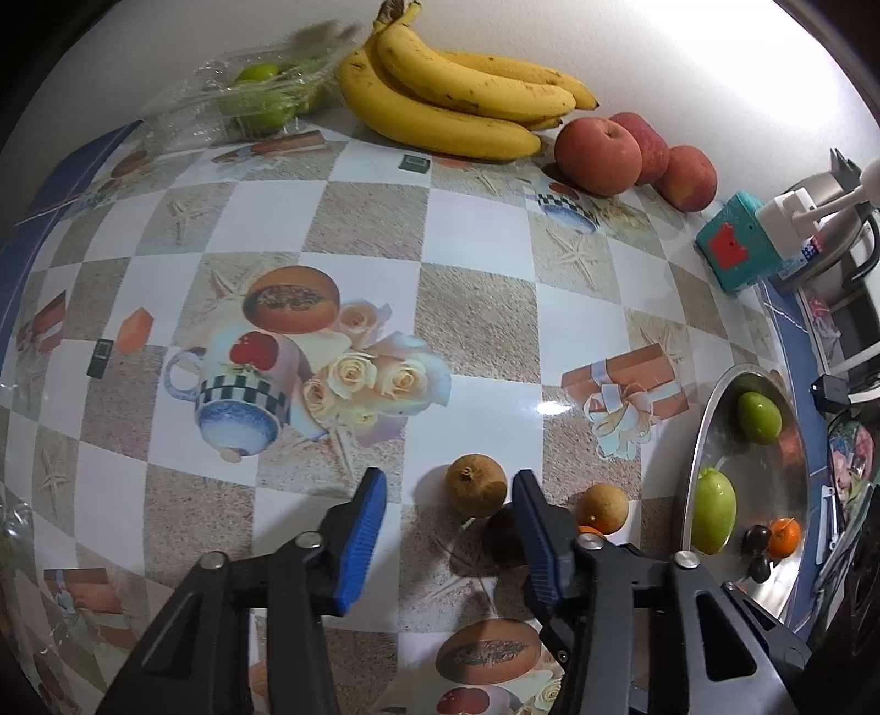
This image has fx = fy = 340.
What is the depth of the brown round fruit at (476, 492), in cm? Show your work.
Physical size ≈ 2.6 cm
Endpoints: (475, 453), (477, 518)
Size in the image = √((477 - 475)² + (518 - 453)²) = 65 px
Distance from the camera = focal length · physical size / size in the image = 340 · 2.6 / 65 = 13.6 cm
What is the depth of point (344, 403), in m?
0.146
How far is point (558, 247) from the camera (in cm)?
19.7
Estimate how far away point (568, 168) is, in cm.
21.3
